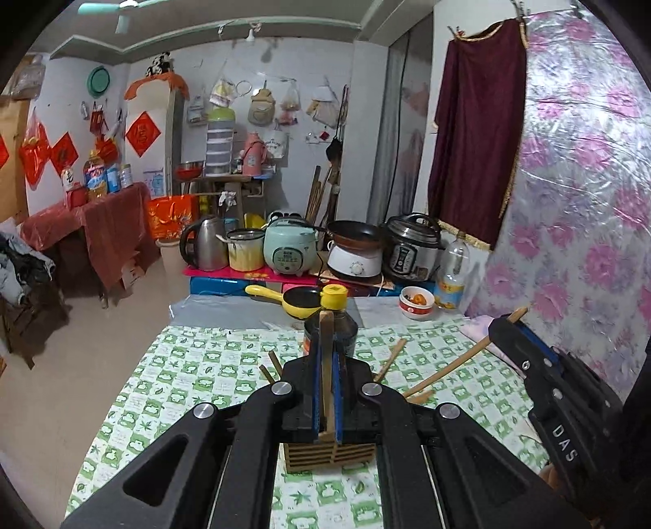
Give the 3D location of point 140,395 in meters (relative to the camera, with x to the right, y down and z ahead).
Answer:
(-0.376, 0.238, 0.361)

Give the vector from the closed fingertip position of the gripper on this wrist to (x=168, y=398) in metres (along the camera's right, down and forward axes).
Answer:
(-0.310, 0.203, 0.246)

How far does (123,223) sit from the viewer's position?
1.278 m

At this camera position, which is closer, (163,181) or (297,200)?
(163,181)

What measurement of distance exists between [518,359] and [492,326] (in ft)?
0.105

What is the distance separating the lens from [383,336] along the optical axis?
66.0 cm

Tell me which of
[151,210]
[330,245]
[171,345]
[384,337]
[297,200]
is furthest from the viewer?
[297,200]

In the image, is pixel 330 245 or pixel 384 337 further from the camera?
pixel 330 245

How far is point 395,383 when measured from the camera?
49.7 cm

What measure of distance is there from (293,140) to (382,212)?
1076 mm

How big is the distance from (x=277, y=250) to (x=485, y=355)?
2.568 feet

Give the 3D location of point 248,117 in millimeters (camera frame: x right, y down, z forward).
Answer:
(-708, -1446, 1856)

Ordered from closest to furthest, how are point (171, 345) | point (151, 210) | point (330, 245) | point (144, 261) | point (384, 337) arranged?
point (171, 345) < point (384, 337) < point (330, 245) < point (151, 210) < point (144, 261)

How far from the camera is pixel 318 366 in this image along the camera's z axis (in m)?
0.093

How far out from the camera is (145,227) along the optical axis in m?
1.579

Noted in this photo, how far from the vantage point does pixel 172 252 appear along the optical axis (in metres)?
1.654

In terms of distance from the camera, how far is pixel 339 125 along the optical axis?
1.983m

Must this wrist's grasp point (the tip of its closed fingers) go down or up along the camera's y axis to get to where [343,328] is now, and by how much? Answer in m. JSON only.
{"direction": "down", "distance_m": 0.030}

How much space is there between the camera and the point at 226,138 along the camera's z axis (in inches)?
66.18

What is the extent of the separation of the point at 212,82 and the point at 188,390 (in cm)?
253.8

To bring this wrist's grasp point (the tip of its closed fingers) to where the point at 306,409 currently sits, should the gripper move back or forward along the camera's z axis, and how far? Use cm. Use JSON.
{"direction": "back", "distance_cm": 5.7}

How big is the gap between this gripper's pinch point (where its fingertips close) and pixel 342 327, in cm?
18.8

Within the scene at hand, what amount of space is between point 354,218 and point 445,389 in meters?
1.999

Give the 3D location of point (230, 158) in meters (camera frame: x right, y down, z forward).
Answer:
(-0.803, -0.991, 1.818)

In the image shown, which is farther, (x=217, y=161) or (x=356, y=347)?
(x=217, y=161)

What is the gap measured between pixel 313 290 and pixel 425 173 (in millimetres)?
908

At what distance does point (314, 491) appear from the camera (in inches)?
10.52
